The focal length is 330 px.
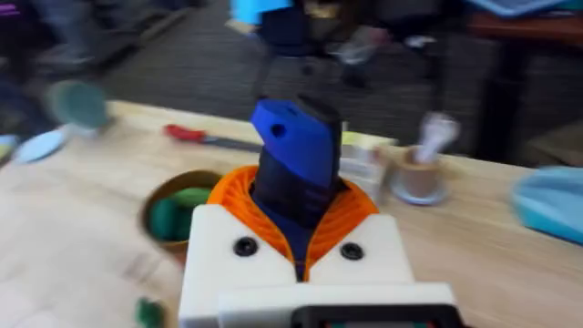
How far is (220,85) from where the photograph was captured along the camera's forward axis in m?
2.949

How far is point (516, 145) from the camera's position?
174.2 centimetres

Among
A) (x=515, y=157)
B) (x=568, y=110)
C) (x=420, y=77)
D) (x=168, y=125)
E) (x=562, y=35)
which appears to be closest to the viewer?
(x=168, y=125)

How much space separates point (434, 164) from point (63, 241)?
63.3 centimetres

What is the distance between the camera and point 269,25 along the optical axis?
200.6 centimetres

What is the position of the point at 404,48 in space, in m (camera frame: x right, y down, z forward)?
(0.924, -0.935, 2.821)

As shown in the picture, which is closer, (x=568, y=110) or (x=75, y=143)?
(x=75, y=143)

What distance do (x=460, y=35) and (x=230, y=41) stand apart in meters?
2.288

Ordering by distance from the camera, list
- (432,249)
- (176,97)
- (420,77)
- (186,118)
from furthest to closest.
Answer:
1. (176,97)
2. (420,77)
3. (186,118)
4. (432,249)

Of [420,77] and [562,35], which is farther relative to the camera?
[420,77]

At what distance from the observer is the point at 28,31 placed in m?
3.915

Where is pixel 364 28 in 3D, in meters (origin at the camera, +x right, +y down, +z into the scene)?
(0.586, -1.106, 2.825)

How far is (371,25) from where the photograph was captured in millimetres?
2261

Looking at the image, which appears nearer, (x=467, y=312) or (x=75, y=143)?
(x=467, y=312)

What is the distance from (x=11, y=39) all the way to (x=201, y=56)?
2.264 m

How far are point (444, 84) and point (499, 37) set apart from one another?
4.006ft

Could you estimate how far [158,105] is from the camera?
2.879 metres

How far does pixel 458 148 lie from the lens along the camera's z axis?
182.8 cm

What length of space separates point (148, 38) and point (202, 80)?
5.458 ft

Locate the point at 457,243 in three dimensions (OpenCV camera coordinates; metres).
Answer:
(0.221, 0.116, 0.455)

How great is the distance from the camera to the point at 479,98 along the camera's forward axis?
213.9cm

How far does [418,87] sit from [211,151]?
6.593 ft

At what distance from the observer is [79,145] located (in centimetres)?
82.0
